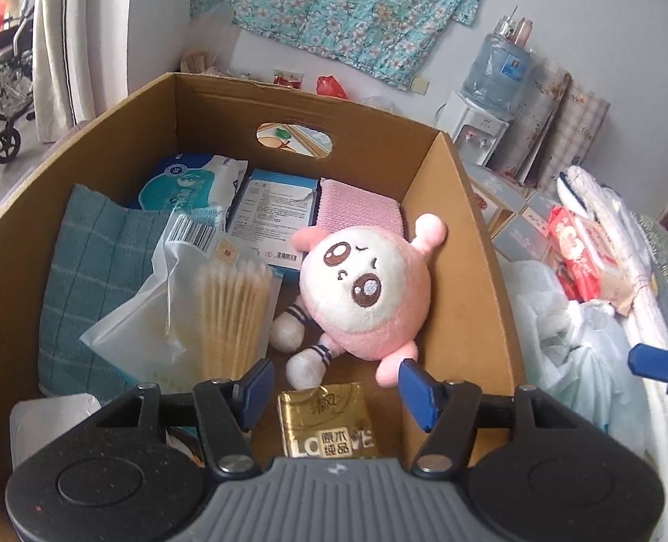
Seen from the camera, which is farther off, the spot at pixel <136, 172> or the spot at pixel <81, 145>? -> the spot at pixel <136, 172>
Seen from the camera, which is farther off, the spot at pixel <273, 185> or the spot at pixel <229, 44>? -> the spot at pixel <229, 44>
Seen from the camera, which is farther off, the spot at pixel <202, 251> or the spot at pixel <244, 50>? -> the spot at pixel <244, 50>
